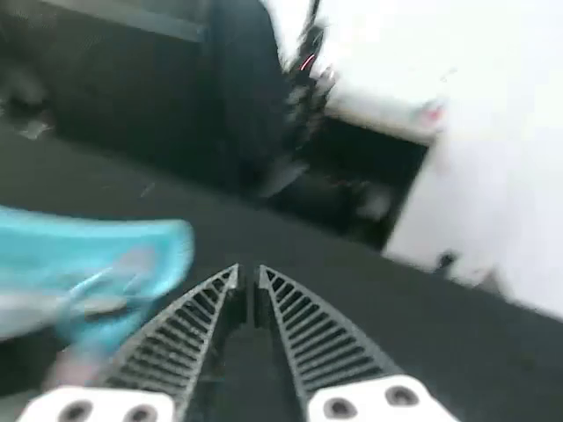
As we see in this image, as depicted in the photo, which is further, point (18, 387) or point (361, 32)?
point (361, 32)

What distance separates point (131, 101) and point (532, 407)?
572mm

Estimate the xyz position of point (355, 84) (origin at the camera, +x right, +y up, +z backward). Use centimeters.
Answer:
(25.7, 39.1, -128.5)

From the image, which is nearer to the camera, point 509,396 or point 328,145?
point 509,396

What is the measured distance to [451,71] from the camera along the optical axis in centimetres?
113.4

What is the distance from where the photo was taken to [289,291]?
12.7 cm

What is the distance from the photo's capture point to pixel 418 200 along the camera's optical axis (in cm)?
123.3

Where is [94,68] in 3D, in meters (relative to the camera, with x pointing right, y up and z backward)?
(-0.252, 0.192, -0.557)

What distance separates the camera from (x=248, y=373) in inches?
10.61

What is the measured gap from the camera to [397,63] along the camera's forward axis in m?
1.210

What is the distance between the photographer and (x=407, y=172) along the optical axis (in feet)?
3.946

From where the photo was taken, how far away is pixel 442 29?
1.118 metres

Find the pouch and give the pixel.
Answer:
[89,255]

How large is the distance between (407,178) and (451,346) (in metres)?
0.929

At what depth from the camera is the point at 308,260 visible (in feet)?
1.321

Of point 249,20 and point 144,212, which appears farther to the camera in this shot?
point 249,20

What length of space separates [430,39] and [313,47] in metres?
0.332

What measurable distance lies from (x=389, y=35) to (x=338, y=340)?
1269mm
